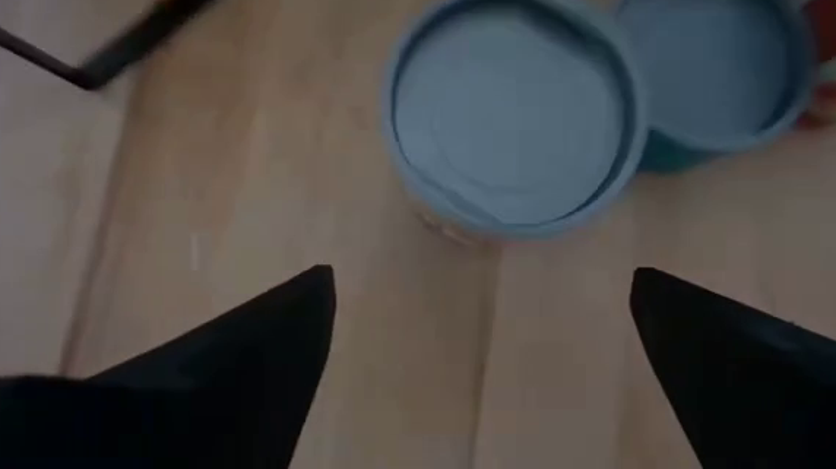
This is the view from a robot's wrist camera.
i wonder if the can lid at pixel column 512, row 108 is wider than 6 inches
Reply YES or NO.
NO
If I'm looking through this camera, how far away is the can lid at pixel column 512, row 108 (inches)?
4.4 inches
